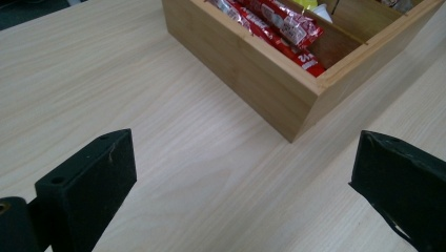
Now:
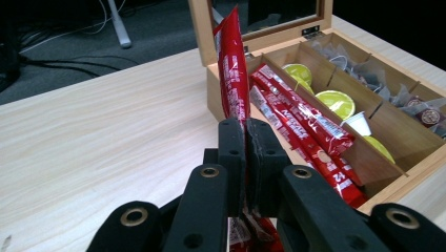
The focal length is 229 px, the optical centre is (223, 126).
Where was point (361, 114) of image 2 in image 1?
[323, 7]
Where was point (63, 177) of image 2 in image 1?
[19, 114]
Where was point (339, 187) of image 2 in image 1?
[304, 66]
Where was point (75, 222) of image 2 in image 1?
[40, 150]
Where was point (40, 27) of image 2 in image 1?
out of view
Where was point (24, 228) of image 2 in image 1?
out of view
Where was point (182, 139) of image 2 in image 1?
[145, 63]
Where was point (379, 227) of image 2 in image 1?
on the gripper
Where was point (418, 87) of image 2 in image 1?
out of view
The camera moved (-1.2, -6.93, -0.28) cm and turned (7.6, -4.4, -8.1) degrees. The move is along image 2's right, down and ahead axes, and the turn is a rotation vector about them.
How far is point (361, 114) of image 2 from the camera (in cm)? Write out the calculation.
Same point in image 1: (323, 7)
Lens distortion: small
With the camera's turn undone = (323, 7) rotated by (-7.6, 4.4, 8.1) degrees = (352, 55)
Disparity in y = 55 - 114 = -59 px
Pixels from centre = 55 - 126 = -71 px
Depth = (focal length * move down - pixels from centre * move ahead) / disparity = (229 * (-6.93) - (-71) * (-0.28)) / (-59) = (-1586.97 - 19.88) / (-59) = -1606.85 / (-59) = 27.2 cm
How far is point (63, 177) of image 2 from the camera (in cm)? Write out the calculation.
Same point in image 1: (19, 114)
Lens distortion: small
With the camera's turn undone = (19, 114) rotated by (-7.6, 4.4, 8.1) degrees = (51, 119)
Disparity in y = 119 - 177 = -58 px
Pixels from centre = 119 - 126 = -7 px
Depth = (focal length * move down - pixels from centre * move ahead) / disparity = (229 * (-6.93) - (-7) * (-0.28)) / (-58) = (-1586.97 - 1.96) / (-58) = -1588.93 / (-58) = 27.4 cm
